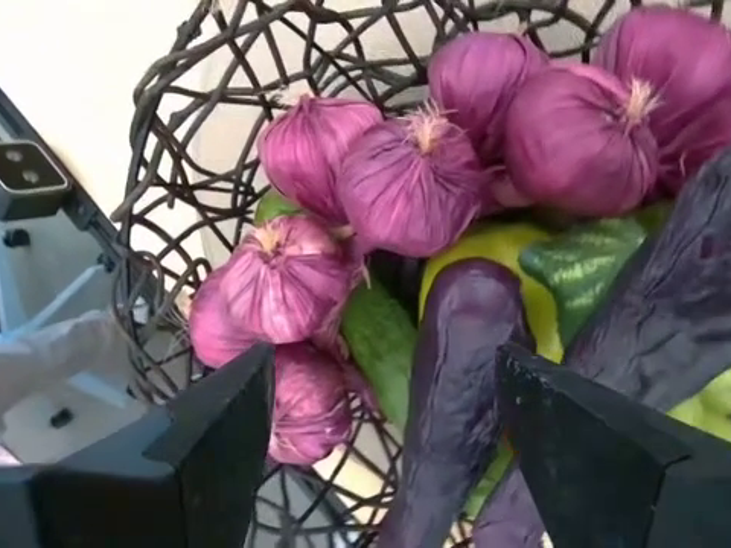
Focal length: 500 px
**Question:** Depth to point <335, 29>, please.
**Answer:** Its depth is about 21.8 cm.

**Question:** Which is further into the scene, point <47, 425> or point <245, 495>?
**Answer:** point <47, 425>

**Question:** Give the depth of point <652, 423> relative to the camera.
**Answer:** Approximately 7.0 cm.

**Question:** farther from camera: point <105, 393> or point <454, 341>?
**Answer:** Point <105, 393> is more distant.

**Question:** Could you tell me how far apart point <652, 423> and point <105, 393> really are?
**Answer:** I'd say 160.8 cm.

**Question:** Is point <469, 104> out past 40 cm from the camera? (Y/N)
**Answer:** N

